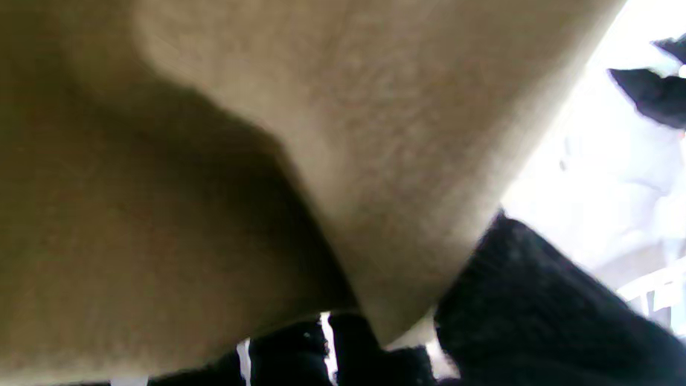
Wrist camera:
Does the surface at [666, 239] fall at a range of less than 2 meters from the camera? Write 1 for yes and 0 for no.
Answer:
1
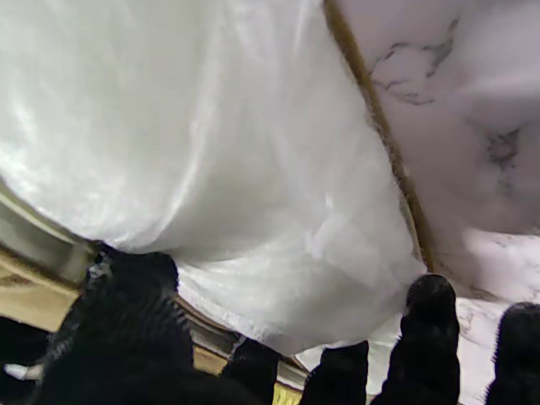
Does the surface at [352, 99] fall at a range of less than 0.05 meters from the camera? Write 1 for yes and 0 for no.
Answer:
0
